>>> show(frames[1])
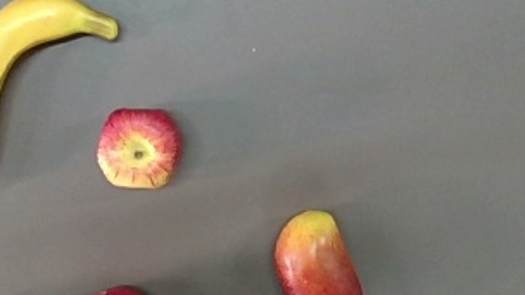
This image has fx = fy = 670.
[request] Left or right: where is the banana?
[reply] left
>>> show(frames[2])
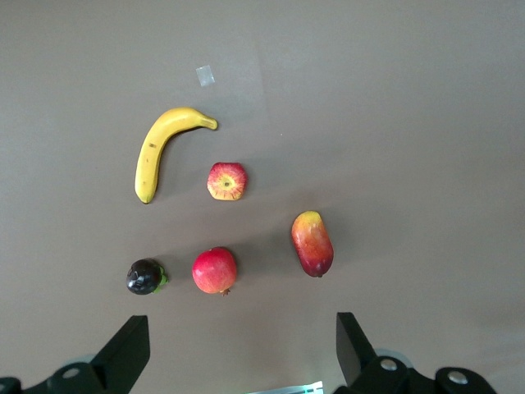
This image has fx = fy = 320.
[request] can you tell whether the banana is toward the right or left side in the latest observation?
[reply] left
